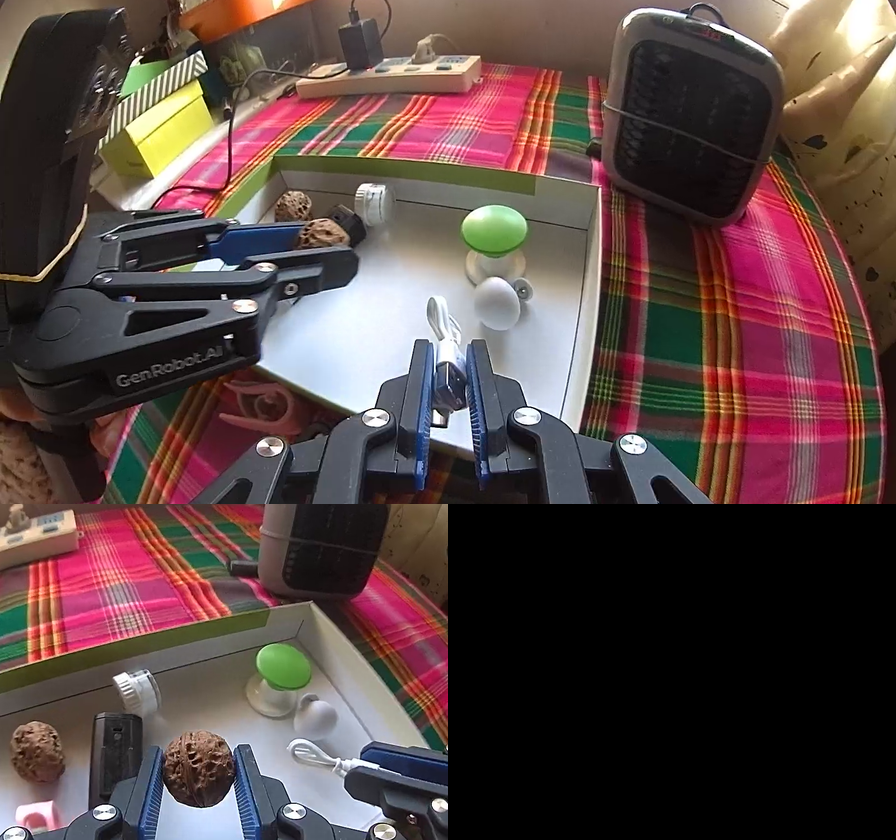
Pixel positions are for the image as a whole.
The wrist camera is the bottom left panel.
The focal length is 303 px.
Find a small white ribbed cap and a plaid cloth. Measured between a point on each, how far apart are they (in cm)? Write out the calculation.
Small white ribbed cap: at (136, 690), depth: about 14.7 cm
Plaid cloth: at (109, 589), depth: about 24.5 cm
Offset across the image: about 9.3 cm
Depth offset = 24.5 - 14.7 = 9.8 cm
Distance = sqrt(offset across the image^2 + depth offset^2) = sqrt(9.3^2 + 9.8^2) = 13.5 cm
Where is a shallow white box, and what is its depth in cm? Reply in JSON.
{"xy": [325, 633], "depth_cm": 19.4}
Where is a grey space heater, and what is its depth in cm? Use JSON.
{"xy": [325, 536], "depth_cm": 21.1}
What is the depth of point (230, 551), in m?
0.32
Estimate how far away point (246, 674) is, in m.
0.20
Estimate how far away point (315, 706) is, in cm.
15.6
